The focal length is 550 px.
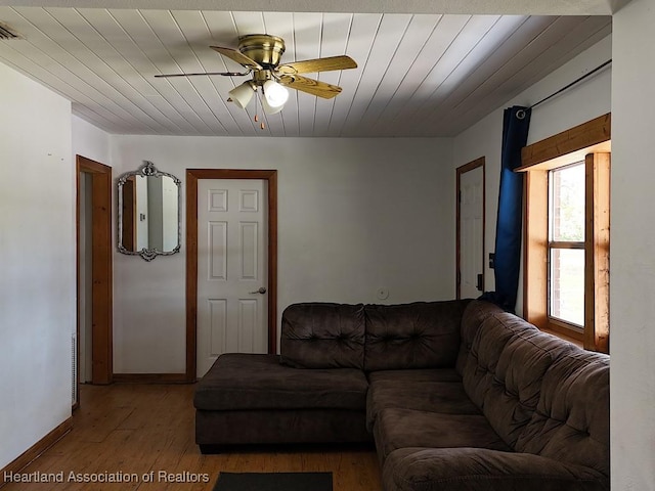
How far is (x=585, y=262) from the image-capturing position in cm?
278

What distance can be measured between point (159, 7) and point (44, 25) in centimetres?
131

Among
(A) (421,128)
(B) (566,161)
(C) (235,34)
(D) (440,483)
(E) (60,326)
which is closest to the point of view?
(D) (440,483)

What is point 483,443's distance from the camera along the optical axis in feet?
8.50

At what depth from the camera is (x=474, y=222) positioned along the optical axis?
15.0ft

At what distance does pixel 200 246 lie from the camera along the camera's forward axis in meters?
5.18

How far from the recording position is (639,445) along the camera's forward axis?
4.16ft

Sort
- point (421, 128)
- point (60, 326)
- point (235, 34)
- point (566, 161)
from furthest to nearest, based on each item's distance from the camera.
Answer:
1. point (421, 128)
2. point (60, 326)
3. point (566, 161)
4. point (235, 34)

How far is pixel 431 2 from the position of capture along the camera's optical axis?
1365mm

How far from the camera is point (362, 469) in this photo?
3.31 meters

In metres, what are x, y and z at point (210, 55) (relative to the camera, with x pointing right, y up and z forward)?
(-0.60, 0.97, 2.81)

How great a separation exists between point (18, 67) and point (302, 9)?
92.0 inches

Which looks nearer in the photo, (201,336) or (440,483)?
(440,483)

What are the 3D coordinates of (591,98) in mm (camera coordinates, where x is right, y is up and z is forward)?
(1266, 705, 2635)

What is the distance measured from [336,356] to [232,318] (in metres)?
1.61

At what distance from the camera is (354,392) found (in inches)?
137

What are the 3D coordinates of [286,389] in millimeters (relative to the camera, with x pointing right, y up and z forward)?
(-264, -917, 3498)

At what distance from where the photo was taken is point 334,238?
5215 mm

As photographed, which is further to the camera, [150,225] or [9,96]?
[150,225]

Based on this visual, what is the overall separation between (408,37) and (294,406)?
2.27 meters

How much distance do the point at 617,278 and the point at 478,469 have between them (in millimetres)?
884

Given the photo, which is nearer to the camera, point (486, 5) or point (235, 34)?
point (486, 5)

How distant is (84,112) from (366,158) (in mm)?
2469
